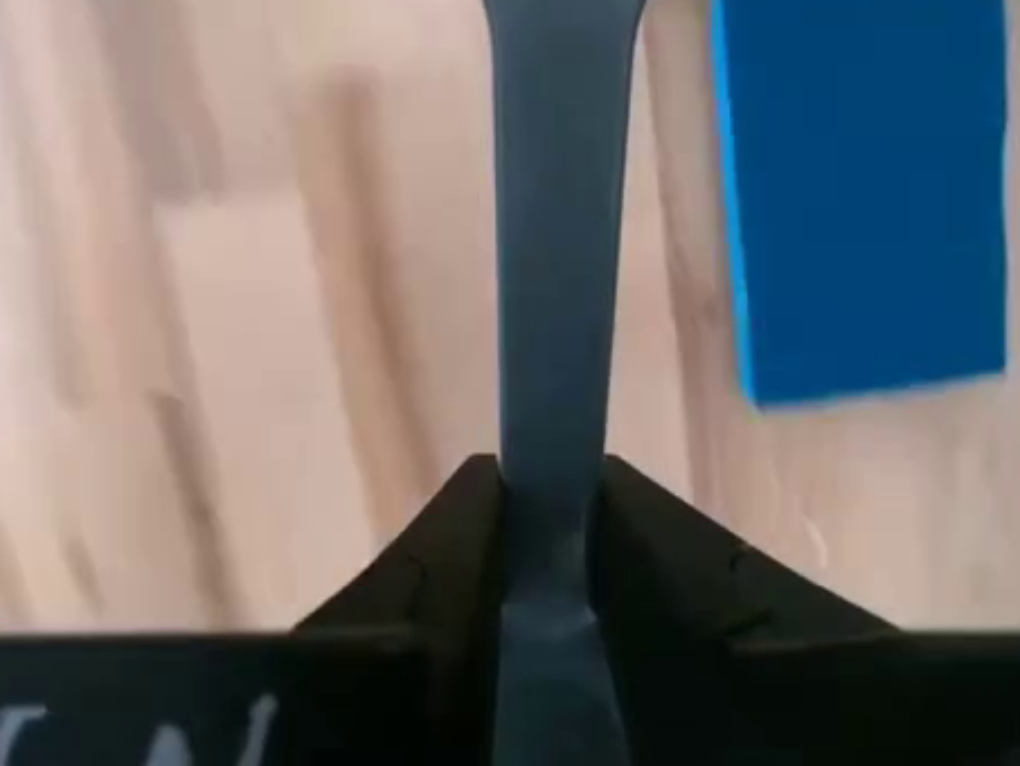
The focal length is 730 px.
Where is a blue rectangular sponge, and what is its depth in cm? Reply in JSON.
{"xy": [861, 48], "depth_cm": 16.5}
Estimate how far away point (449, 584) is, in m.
0.067
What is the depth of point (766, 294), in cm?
17.9
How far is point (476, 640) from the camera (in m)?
0.064
